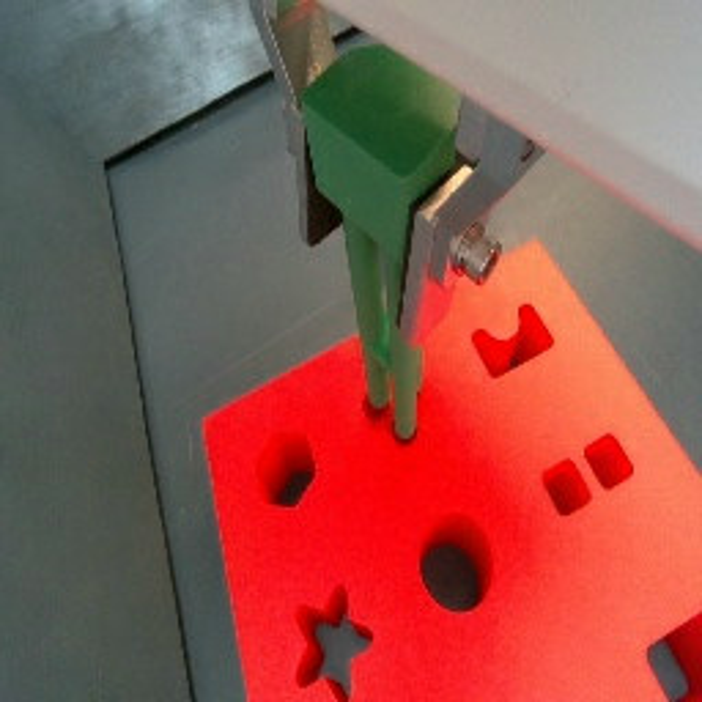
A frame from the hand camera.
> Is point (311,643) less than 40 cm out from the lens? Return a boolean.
True
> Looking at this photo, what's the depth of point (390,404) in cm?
Roughly 24.4 cm.
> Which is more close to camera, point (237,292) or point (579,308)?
Point (579,308).
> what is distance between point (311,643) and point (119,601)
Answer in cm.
Roughly 11.2 cm.
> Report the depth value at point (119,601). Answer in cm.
Roughly 23.8 cm.
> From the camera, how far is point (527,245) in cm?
Roughly 27.7 cm.
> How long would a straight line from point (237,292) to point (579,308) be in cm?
Roughly 25.4 cm.
